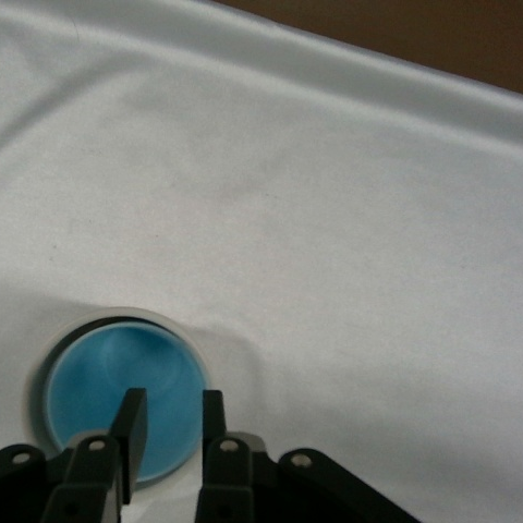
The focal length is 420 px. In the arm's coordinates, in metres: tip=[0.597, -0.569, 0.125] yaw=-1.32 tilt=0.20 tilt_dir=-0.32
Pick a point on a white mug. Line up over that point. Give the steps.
White mug: pixel (36, 384)
Going straight down, the gripper lands at: (170, 403)
Offset right in the picture ≈ -0.063 m
Offset up in the picture ≈ 0.011 m
Picture right, in the arm's axes = (cos(yaw), sin(yaw)) = (cos(-1.32), sin(-1.32)) = (0.248, -0.969)
Picture up, in the arm's axes = (-sin(yaw), cos(yaw)) = (0.969, 0.248)
Move = offset right × picture right + offset up × picture up = -0.063 × (0.248, -0.969) + 0.011 × (0.969, 0.248) = (-0.005, 0.064) m
Target = tip + move = (0.597, -0.569) + (-0.005, 0.064) = (0.592, -0.505) m
Distance to move = √((-0.005)² + 0.064²) = 0.064 m
Lined up before moving (within 0.02 m)? 0.064 ≥ 0.02, so no
